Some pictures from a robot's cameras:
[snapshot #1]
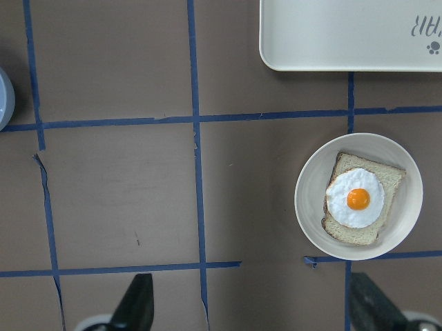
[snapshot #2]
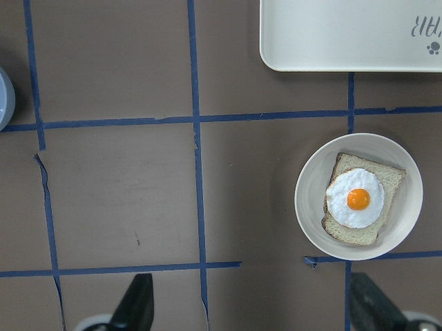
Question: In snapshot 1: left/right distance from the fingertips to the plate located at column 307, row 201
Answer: 0.122 m right

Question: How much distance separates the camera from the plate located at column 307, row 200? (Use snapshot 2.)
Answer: Approximately 0.507 m

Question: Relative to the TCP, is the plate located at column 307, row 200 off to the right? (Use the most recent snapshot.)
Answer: Yep

